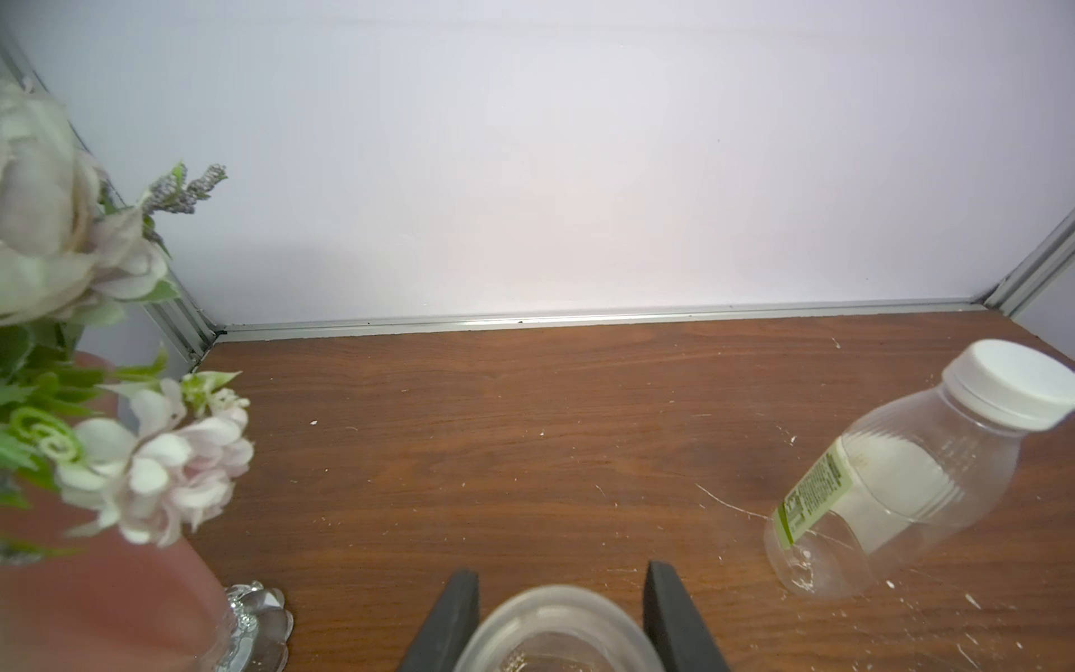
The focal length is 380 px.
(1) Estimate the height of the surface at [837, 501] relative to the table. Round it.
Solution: 10 cm
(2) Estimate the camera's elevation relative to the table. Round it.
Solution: 31 cm
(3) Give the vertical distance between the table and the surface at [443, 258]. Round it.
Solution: 8 cm
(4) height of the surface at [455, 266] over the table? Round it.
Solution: 7 cm
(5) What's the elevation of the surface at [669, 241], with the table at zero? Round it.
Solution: 10 cm
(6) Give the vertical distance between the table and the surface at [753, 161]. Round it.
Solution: 19 cm
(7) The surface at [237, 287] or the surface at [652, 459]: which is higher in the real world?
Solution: the surface at [237, 287]
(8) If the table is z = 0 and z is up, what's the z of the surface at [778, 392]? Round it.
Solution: 0 cm
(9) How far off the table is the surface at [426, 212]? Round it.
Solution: 13 cm
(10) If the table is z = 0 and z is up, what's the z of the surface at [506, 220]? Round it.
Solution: 12 cm
